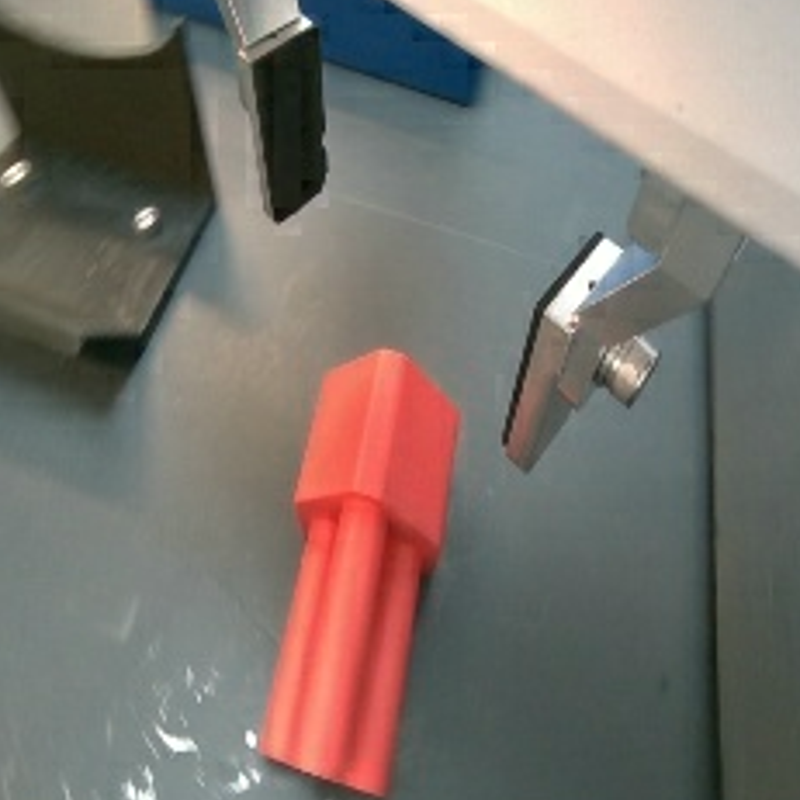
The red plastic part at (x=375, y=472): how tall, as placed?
5.2 centimetres
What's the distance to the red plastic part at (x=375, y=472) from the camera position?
16.9 centimetres
